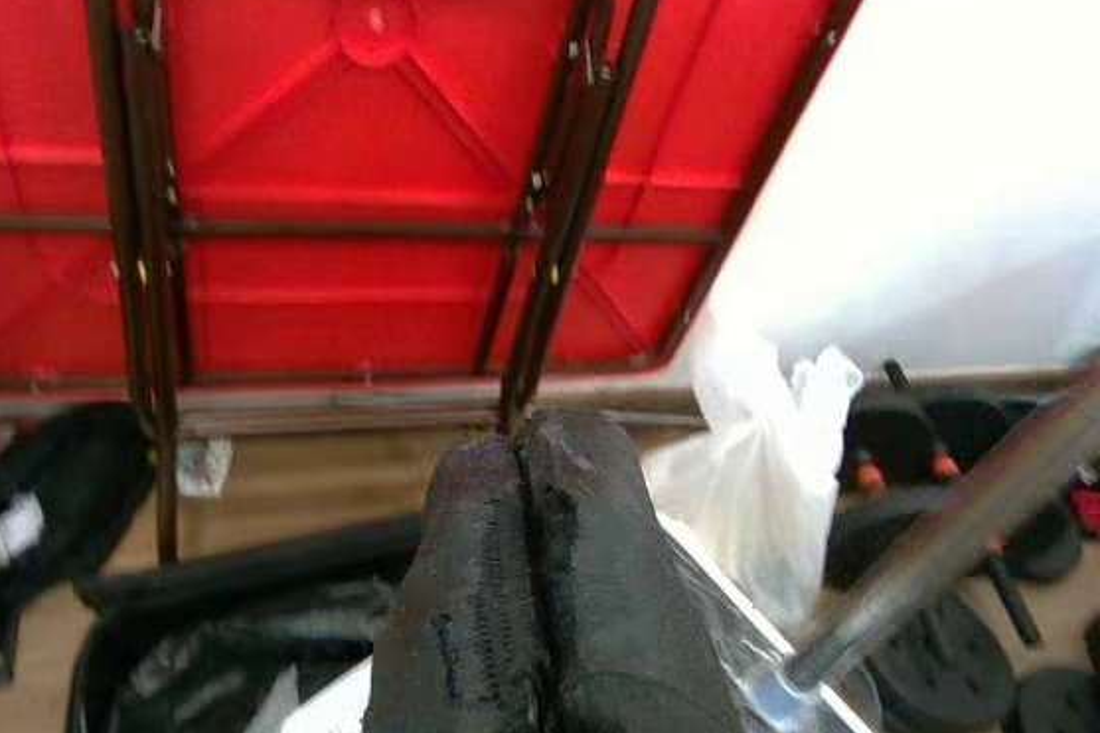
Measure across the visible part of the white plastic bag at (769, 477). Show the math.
Actual size: about 20.8 cm
Endpoints: (664, 448), (833, 496)
Apparent size = sqrt((833 - 664)^2 + (496 - 448)^2) = 176 px
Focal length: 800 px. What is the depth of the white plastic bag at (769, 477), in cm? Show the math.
Distance from the camera = focal length * actual size / apparent size = 800 * 20.8 / 176 = 94.5 cm
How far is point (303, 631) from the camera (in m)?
0.64
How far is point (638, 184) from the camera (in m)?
0.85
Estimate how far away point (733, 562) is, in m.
1.02
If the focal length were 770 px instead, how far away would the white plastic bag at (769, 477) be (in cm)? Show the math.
Distance from the camera = focal length * actual size / apparent size = 770 * 20.8 / 176 = 91.0 cm
